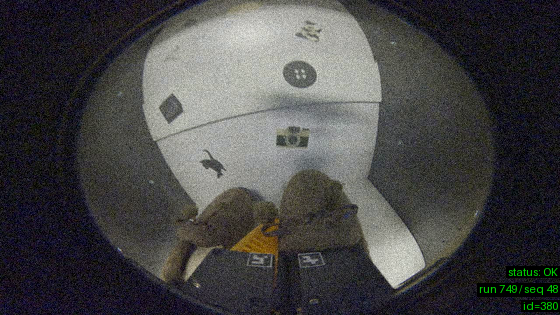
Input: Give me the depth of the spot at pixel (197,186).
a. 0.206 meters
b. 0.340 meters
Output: a
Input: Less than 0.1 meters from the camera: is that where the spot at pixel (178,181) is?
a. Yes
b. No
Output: b
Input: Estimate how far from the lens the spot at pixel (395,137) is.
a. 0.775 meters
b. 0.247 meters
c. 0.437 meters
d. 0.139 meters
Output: d
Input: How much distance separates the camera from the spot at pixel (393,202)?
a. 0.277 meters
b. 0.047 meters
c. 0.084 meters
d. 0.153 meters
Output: d
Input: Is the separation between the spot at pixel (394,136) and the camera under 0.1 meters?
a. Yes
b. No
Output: b
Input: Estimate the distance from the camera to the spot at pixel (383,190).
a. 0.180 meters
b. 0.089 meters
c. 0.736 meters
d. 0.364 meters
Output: a
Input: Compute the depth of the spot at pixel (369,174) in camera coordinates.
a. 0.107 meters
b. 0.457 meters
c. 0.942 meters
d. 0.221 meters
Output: d
